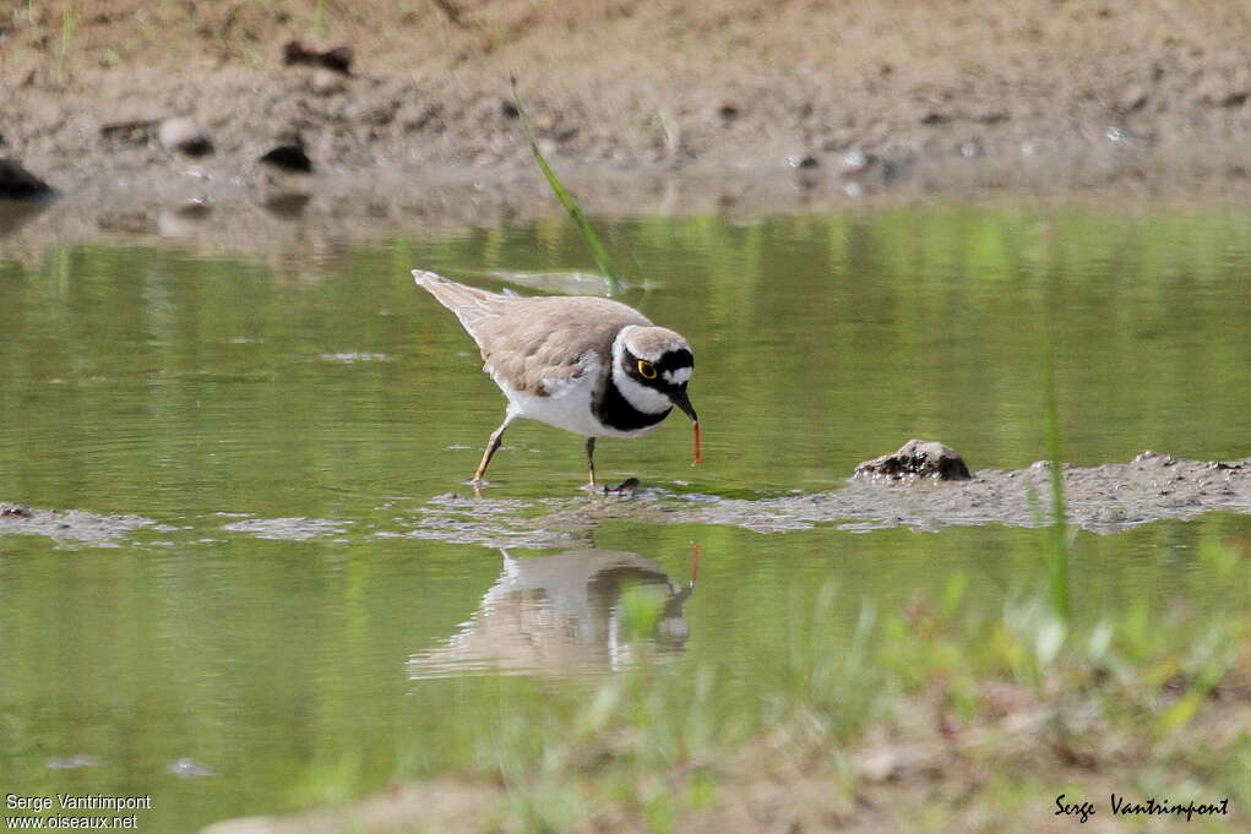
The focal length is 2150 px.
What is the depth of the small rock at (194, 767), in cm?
505.9
